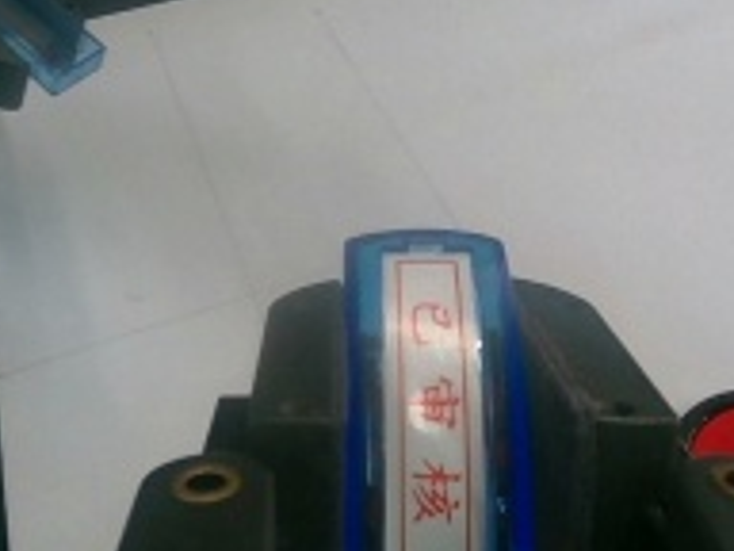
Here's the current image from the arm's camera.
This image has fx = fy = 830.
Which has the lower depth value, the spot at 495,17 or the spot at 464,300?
The nearer one is the spot at 464,300.

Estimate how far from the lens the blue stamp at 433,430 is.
The camera is 8.4 cm from the blue stamp at 433,430.

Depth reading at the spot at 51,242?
Roughly 37.5 cm.

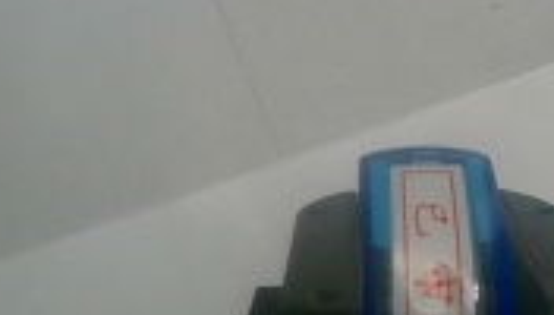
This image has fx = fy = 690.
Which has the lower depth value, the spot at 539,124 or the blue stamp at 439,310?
The nearer one is the blue stamp at 439,310.

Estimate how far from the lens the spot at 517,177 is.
The camera is 14.7 cm from the spot at 517,177.

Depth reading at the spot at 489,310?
Roughly 8.1 cm.

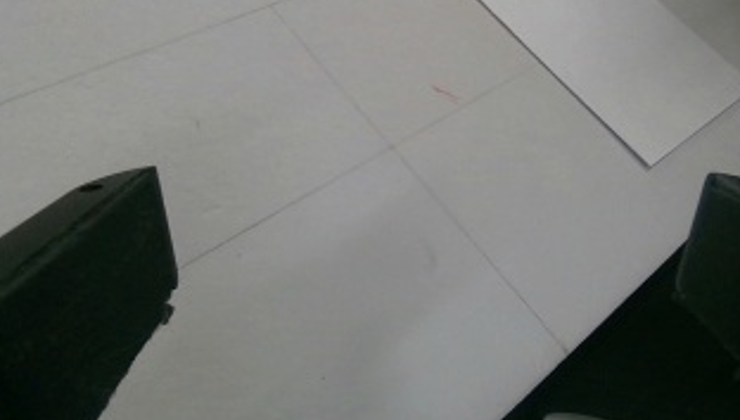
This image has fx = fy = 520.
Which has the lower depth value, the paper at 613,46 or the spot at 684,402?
The nearer one is the spot at 684,402.

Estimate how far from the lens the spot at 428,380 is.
The camera is 17.5 cm from the spot at 428,380.

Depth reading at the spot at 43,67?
Roughly 20.8 cm.

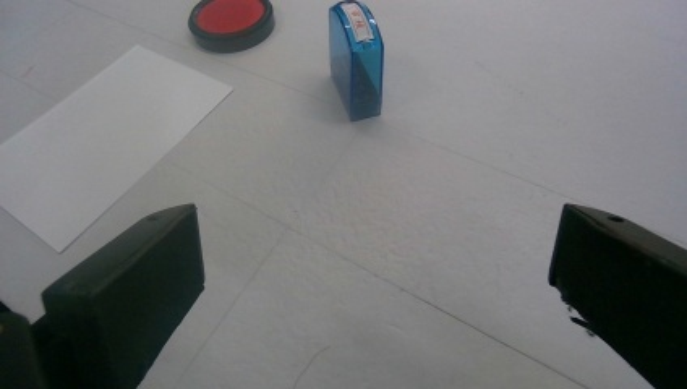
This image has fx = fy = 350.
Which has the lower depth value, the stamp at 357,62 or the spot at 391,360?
The nearer one is the spot at 391,360.

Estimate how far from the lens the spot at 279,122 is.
The camera is 23.7 cm from the spot at 279,122.

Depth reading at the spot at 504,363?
Roughly 15.5 cm.

